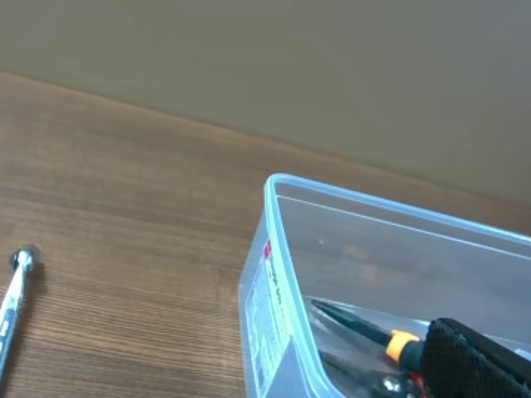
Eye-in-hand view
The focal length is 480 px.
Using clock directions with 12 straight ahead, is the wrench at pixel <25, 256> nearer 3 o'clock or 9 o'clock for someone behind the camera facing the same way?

9 o'clock

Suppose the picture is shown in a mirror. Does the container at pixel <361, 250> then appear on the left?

yes

